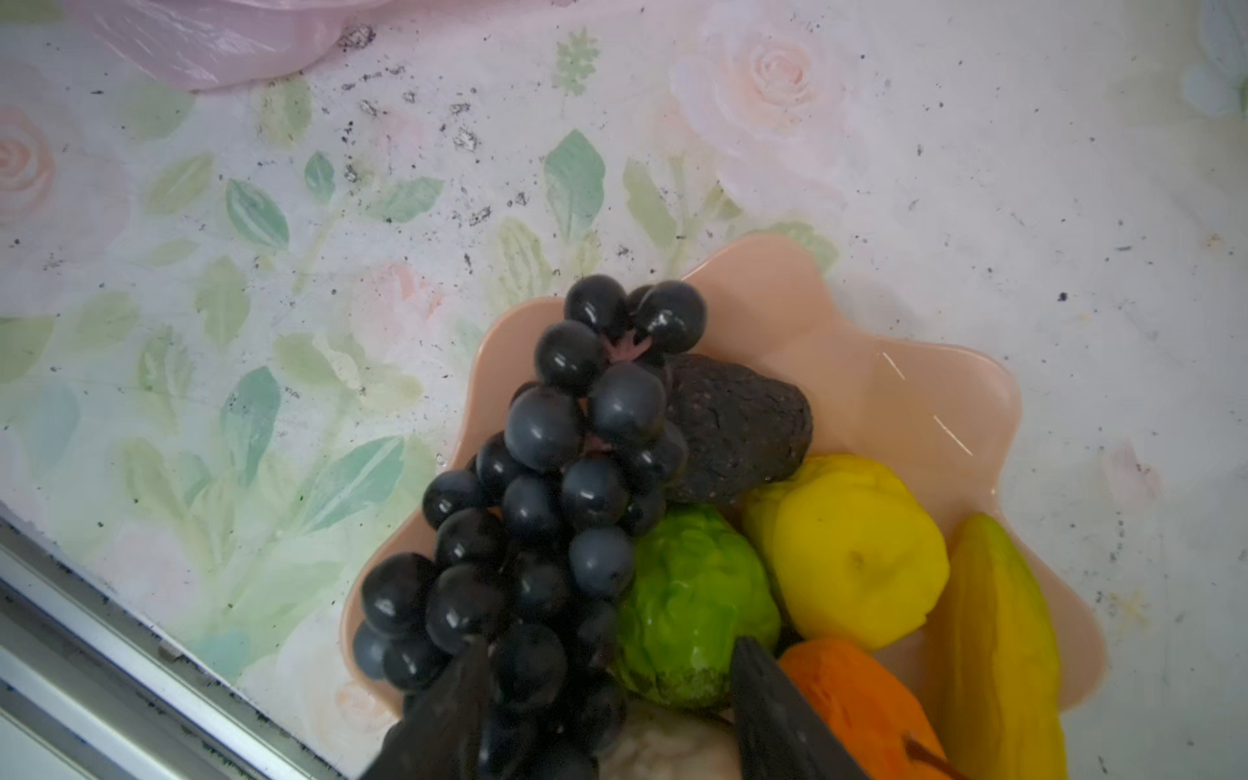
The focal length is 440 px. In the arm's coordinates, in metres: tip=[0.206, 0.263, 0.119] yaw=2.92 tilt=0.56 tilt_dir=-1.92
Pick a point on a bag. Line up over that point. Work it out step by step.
Bag: at (203, 40)
Where the gripper would land: (587, 549)
Error right in the picture ≈ -0.180 m
Error up in the picture ≈ 0.223 m
Picture right, in the arm's axes = (cos(yaw), sin(yaw)) = (cos(2.92), sin(2.92)) = (-0.976, 0.220)
Picture up, in the arm's axes = (-sin(yaw), cos(yaw)) = (-0.220, -0.976)
Move = error right × picture right + error up × picture up = -0.180 × (-0.976, 0.220) + 0.223 × (-0.220, -0.976) = (0.127, -0.257) m
New position = tip + move = (0.206, 0.263) + (0.127, -0.257) = (0.333, 0.006) m
Length of the move = √(0.127² + (-0.257)²) = 0.287 m
Already lined up (within 0.02 m)? 0.287 ≥ 0.02, so no
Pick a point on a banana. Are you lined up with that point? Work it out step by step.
Banana: at (992, 648)
Where the gripper would land: (587, 549)
Error right in the picture ≈ 0.136 m
Error up in the picture ≈ -0.021 m
Picture right, in the arm's axes = (cos(yaw), sin(yaw)) = (cos(2.92), sin(2.92)) = (-0.976, 0.220)
Picture up, in the arm's axes = (-sin(yaw), cos(yaw)) = (-0.220, -0.976)
Move = error right × picture right + error up × picture up = 0.136 × (-0.976, 0.220) + (-0.021) × (-0.220, -0.976) = (-0.128, 0.050) m
New position = tip + move = (0.206, 0.263) + (-0.128, 0.050) = (0.078, 0.313) m
Length of the move = √((-0.128)² + 0.050²) = 0.137 m
Lined up (within 0.02 m)? 0.137 ≥ 0.02, so no
